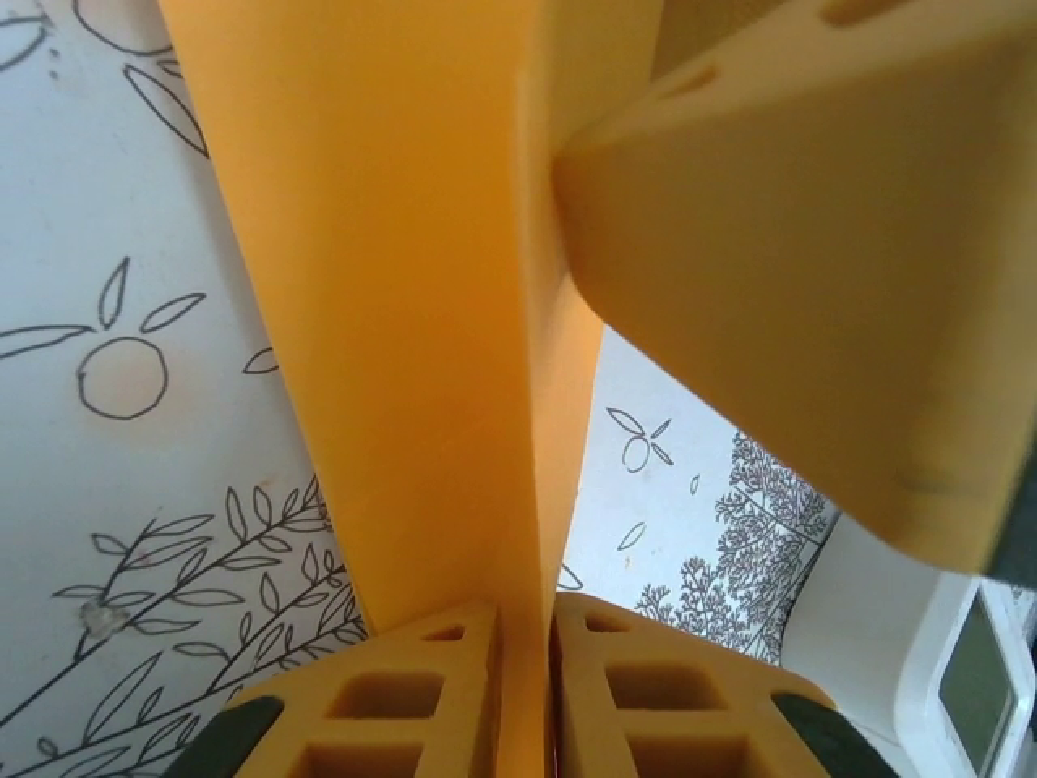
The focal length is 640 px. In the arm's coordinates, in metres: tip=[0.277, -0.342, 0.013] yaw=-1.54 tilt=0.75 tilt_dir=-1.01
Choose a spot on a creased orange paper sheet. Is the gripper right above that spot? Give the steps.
Creased orange paper sheet: pixel (423, 292)
Going straight down, the gripper lands at: (524, 626)
Offset right in the image ≈ -0.022 m
Offset up in the image ≈ 0.048 m
Image right, in the arm's axes = (cos(yaw), sin(yaw)) = (cos(-1.54), sin(-1.54)) = (0.031, -1.000)
Image up, in the arm's axes = (-sin(yaw), cos(yaw)) = (1.000, 0.031)
Move = offset right × image right + offset up × image up = -0.022 × (0.031, -1.000) + 0.048 × (1.000, 0.031) = (0.047, 0.023) m
Target = tip + move = (0.277, -0.342) + (0.047, 0.023) = (0.324, -0.319) m
Distance to move = √(0.047² + 0.023²) = 0.052 m
Lined up (within 0.02 m)? 0.052 ≥ 0.02, so no
